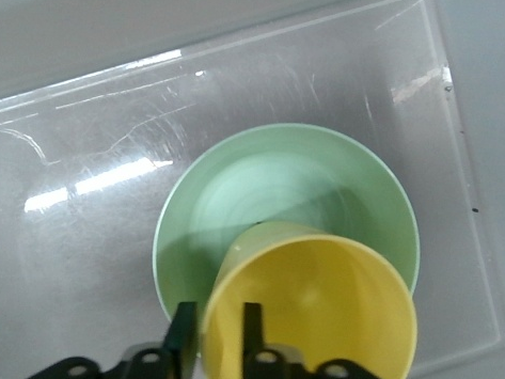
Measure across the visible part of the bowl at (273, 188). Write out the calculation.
Real span ≈ 12.2 cm
Opposite edges: (156, 231), (408, 200)
Apparent span = √((408 - 156)² + (231 - 200)²) = 254 px
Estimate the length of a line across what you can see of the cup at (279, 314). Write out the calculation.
Real span ≈ 7.4 cm
Opposite edges: (200, 329), (408, 292)
Apparent span = √((408 - 200)² + (329 - 292)²) = 211 px
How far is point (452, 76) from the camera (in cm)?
23.0
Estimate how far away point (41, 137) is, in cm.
22.0
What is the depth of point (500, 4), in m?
0.19
